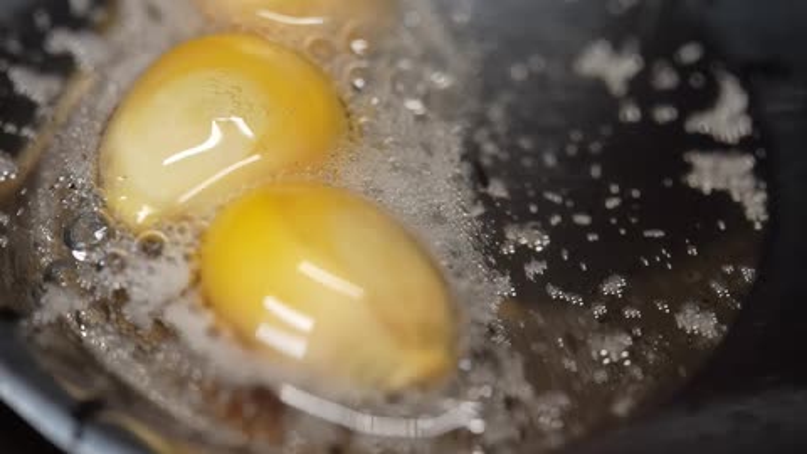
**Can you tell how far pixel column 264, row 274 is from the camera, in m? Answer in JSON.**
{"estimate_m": 0.244}

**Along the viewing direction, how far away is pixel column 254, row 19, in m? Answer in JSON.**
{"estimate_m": 0.295}

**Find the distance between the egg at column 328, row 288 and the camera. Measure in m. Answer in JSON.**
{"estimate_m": 0.242}

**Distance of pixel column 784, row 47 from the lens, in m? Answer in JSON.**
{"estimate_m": 0.310}

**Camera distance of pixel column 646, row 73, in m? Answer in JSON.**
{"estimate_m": 0.307}

